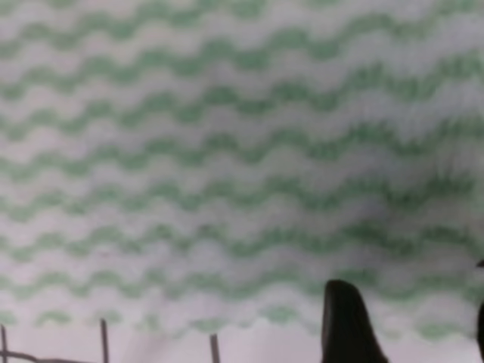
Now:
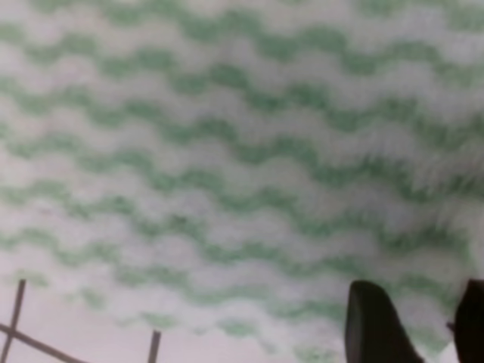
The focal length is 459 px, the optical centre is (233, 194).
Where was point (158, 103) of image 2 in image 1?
[169, 137]
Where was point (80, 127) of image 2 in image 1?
[115, 176]
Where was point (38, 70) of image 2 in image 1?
[74, 140]
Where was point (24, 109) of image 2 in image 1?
[70, 174]
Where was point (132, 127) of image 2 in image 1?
[154, 163]
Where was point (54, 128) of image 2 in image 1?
[96, 182]
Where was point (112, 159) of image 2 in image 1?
[145, 194]
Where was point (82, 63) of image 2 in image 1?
[105, 124]
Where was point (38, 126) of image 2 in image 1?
[84, 185]
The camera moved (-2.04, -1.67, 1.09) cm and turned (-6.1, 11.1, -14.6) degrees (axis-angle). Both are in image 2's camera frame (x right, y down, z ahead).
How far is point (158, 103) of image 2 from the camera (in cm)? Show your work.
Match in image 1: (169, 137)
Lens distortion: small
With the camera's turn undone = (169, 137) rotated by (6.1, -11.1, 14.6) degrees = (98, 56)
Disparity in x = 98 - 158 = -60 px
Pixels from centre = 98 - 233 = -135 px
Depth = (focal length · move right - pixels from centre · move ahead) / disparity = (459 · (-2.04) - (-135) · 1.09) / (-60) = (-936.36 - (-147.15)) / (-60) = -789.21 / (-60) = 13.2 cm
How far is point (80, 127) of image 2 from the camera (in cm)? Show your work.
Match in image 1: (115, 176)
Lens distortion: small
With the camera's turn undone = (115, 176) rotated by (6.1, -11.1, 14.6) degrees = (28, 80)
Disparity in x = 28 - 80 = -52 px
Pixels from centre = 28 - 233 = -205 px
Depth = (focal length · move right - pixels from centre · move ahead) / disparity = (459 · (-2.04) - (-205) · 1.09) / (-52) = (-936.36 - (-223.45)) / (-52) = -712.91 / (-52) = 13.7 cm
